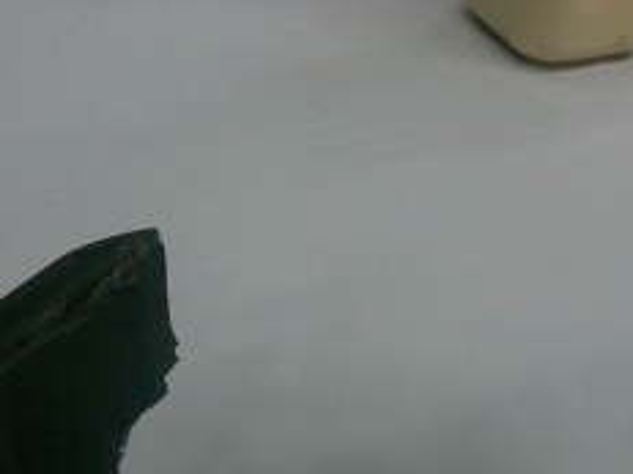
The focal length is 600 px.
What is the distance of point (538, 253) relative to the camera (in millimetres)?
189

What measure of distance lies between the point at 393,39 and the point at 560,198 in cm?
12.8

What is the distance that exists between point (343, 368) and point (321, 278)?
0.106 ft

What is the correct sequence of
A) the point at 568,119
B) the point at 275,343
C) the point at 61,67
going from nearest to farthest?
the point at 275,343
the point at 568,119
the point at 61,67

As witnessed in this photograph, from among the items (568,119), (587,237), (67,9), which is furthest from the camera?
(67,9)

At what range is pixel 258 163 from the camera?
0.222 meters

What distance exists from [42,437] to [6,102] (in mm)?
216

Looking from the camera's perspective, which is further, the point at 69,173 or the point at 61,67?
the point at 61,67

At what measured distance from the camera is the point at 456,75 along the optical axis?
267 mm

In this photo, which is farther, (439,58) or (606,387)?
(439,58)

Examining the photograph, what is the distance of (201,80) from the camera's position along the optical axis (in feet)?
0.855

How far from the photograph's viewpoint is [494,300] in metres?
0.176

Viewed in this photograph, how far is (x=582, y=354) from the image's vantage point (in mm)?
161

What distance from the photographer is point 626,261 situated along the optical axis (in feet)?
0.608

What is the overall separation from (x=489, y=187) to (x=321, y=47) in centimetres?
11.7

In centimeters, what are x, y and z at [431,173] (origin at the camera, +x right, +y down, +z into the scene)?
(4.3, -2.3, 21.7)

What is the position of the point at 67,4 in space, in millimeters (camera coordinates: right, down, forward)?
(-119, -114, 309)

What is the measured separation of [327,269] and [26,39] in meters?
0.189

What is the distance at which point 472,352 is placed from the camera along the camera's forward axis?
0.536 feet

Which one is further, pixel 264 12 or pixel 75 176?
pixel 264 12

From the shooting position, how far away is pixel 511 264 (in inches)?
7.31

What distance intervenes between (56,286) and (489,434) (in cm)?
11.2

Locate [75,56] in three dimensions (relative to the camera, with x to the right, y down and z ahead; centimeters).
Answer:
(-10.2, -7.8, 27.3)
